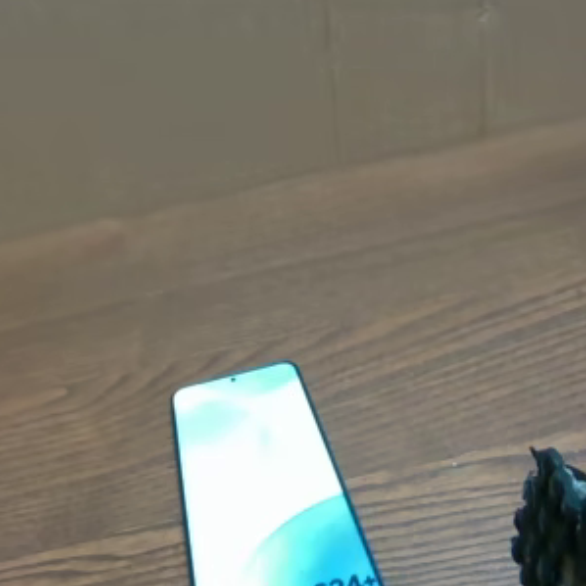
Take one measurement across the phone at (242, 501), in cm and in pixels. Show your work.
Actual span ≈ 7.5 cm
Opposite edges: (183, 509), (344, 488)
Span in pixels = √((344 - 183)² + (509 - 488)²) = 162 px
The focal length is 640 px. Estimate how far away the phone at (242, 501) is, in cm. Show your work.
Distance = focal length × actual span / span in pixels = 640 × 7.5 / 162 = 29.6 cm
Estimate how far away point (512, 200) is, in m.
0.51
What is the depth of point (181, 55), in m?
0.57
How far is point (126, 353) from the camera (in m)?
0.42
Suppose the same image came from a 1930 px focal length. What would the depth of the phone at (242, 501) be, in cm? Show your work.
Distance = focal length × actual span / span in pixels = 1930 × 7.5 / 162 = 89.4 cm
